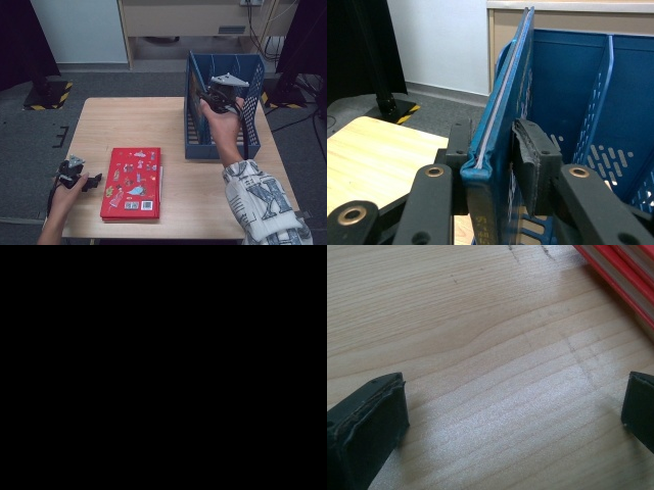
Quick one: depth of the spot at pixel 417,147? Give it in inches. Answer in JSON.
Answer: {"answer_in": 19.2}
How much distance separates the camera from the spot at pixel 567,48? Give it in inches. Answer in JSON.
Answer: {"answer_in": 9.4}
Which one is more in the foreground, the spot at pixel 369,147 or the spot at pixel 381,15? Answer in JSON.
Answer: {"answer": "spot at pixel 369,147"}
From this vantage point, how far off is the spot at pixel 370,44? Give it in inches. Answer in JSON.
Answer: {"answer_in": 51.5}
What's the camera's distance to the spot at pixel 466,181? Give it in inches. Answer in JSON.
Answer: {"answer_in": 2.6}
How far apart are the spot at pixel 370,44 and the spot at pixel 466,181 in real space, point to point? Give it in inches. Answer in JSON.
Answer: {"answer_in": 60.1}
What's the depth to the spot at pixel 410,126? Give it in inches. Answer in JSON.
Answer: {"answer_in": 58.8}
